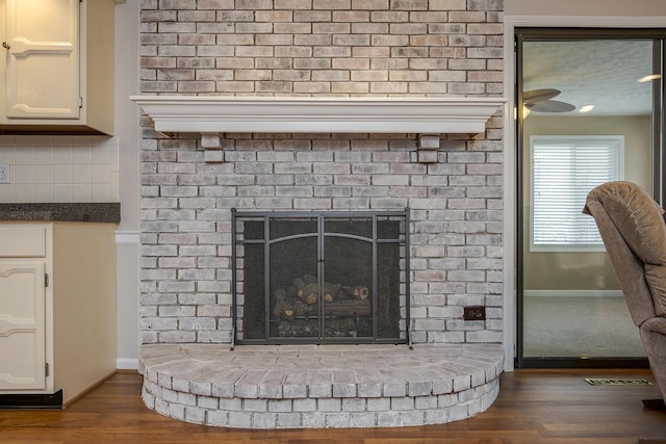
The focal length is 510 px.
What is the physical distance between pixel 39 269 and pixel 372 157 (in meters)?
1.64

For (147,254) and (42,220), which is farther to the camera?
(147,254)

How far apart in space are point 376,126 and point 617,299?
172 cm

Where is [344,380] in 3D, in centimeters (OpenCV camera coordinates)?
(5, 65, 208)

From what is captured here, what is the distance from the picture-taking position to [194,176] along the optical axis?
8.77 ft

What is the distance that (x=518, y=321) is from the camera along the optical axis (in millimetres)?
2816

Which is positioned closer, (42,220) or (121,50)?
(42,220)

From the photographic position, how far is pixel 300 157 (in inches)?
105

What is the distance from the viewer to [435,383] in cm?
208

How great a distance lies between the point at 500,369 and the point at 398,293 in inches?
24.4

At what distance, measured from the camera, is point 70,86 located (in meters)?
2.46

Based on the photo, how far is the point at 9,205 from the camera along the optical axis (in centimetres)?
271

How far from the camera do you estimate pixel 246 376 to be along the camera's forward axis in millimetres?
2121

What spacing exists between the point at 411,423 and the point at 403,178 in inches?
48.3

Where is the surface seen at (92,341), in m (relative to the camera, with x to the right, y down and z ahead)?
(-1.19, 0.59, 2.50)

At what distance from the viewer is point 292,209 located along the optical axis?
2.66 m

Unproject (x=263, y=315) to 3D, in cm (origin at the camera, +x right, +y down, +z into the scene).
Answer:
(-36, 48, 262)

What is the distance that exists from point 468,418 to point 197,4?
7.92 ft

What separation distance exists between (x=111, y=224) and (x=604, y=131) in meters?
2.75

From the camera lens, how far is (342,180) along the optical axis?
268cm
